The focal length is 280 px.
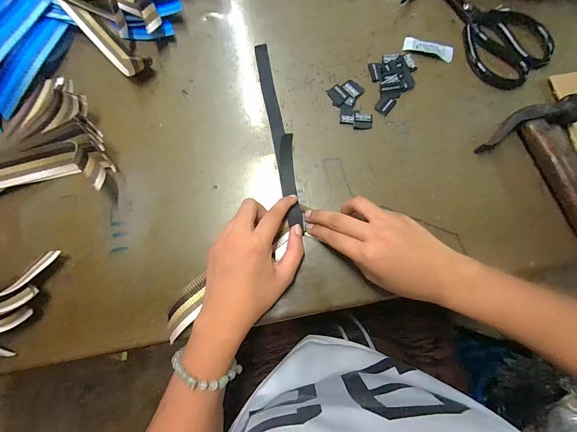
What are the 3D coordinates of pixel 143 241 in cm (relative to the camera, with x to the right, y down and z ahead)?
(-15.9, 2.8, 30.7)

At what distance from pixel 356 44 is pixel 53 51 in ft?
1.230

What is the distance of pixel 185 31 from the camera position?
1.192 ft

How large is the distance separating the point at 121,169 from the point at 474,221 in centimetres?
40.9

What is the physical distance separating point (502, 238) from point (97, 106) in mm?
495

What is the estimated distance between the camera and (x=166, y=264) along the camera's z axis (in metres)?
0.306

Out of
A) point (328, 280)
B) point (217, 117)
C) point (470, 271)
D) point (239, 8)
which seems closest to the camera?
point (470, 271)

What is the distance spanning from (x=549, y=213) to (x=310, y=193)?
0.895ft

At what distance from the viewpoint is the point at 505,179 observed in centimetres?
32.7

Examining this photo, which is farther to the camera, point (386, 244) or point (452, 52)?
point (452, 52)

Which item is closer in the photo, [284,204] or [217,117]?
[284,204]

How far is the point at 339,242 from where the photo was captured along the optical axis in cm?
27.0

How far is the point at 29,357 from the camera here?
0.941ft

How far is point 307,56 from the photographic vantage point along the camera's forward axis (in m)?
0.360

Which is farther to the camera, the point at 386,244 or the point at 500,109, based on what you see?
the point at 500,109

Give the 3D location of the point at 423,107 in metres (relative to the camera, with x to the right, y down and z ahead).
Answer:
(0.165, -0.134, 0.342)

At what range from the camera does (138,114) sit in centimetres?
33.6

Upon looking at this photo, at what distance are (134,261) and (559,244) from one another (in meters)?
0.471

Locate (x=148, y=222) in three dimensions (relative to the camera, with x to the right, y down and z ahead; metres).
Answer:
(-0.157, 0.008, 0.312)

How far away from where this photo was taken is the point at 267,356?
397 millimetres

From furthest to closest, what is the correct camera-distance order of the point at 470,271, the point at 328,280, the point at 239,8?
the point at 239,8 > the point at 328,280 > the point at 470,271

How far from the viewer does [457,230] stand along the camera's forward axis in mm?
315

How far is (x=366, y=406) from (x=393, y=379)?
0.075m
